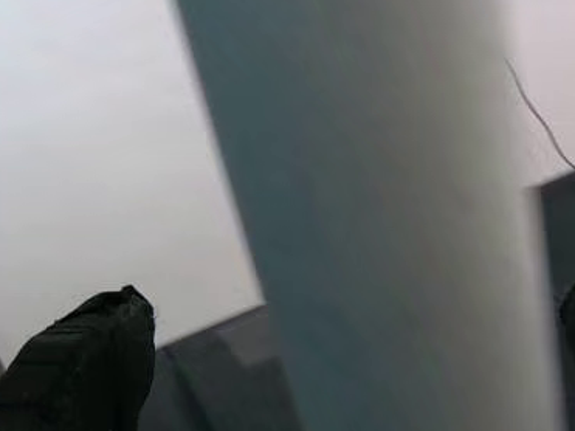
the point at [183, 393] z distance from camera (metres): 0.35
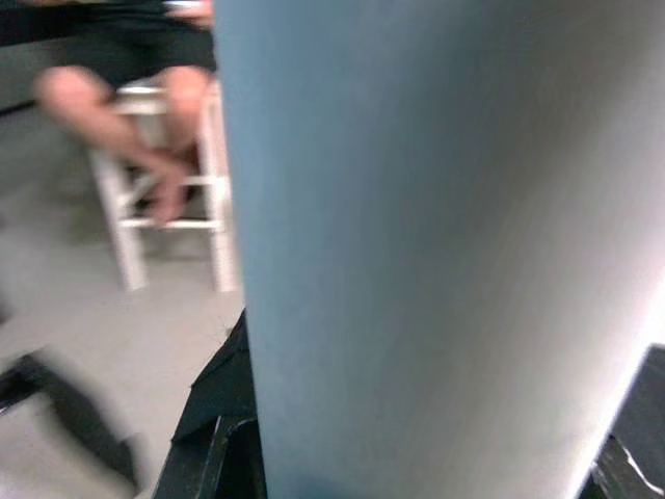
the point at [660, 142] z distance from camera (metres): 0.04
